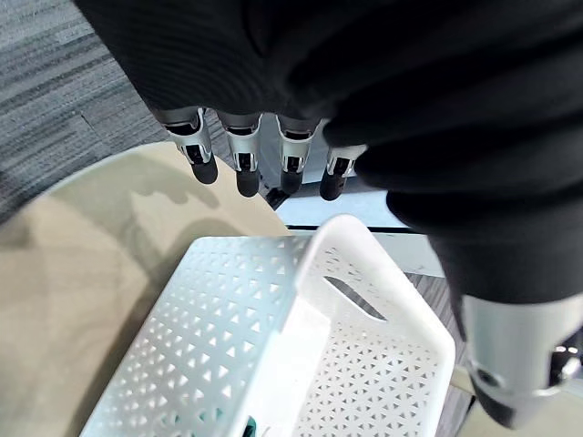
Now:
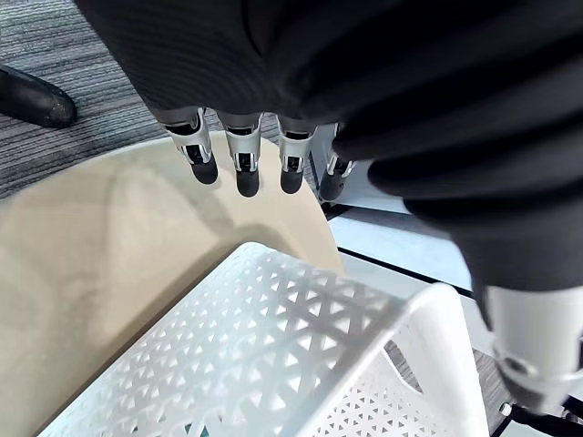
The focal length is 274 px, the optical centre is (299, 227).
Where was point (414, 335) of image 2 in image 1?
[359, 279]
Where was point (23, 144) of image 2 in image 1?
out of view
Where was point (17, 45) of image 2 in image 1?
out of view
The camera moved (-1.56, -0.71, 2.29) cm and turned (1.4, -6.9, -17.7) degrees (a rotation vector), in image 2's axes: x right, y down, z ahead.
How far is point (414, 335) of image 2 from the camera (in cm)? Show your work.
In image 1: (359, 279)
Lens distortion: small
With the camera's turn undone = (359, 279) rotated by (-1.4, 6.9, 17.7) degrees = (374, 309)
Disparity in x = 374 - 414 = -40 px
Pixels from centre = 374 - 299 = 75 px
Depth = (focal length * move right - pixels from centre * move ahead) / disparity = (274 * (-1.56) - 75 * 2.29) / (-40) = (-427.44 - 171.75) / (-40) = -599.19 / (-40) = 15.0 cm
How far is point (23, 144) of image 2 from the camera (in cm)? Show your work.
In image 1: out of view, so can't triangulate
Depth by eye: about 56.8 cm
